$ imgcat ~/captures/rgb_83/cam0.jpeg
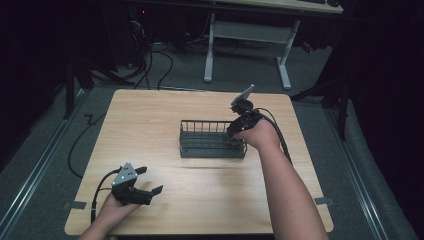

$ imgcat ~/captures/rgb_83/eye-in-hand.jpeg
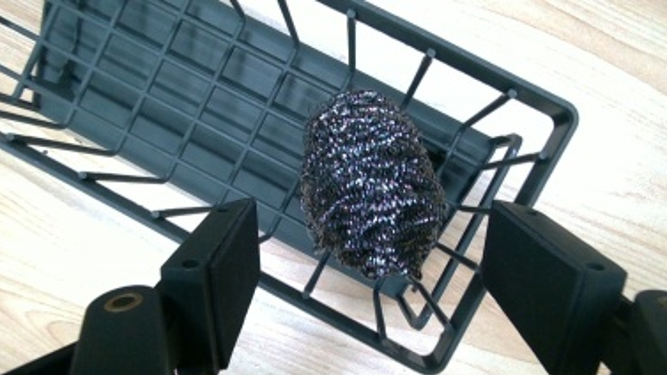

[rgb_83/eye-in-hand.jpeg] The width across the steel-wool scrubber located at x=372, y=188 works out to 0.049 m.
